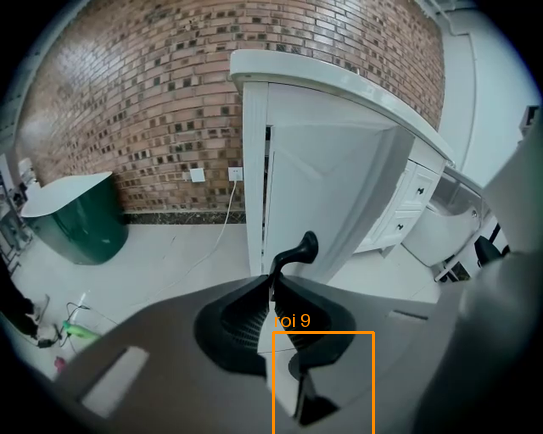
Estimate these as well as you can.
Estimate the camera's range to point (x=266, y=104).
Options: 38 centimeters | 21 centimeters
21 centimeters
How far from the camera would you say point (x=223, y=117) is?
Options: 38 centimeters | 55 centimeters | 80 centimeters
55 centimeters
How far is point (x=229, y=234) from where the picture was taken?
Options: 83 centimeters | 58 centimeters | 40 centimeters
83 centimeters
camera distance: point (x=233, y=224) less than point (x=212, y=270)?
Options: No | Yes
No
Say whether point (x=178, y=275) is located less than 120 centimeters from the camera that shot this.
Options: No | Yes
Yes
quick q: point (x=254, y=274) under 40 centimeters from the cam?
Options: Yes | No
No
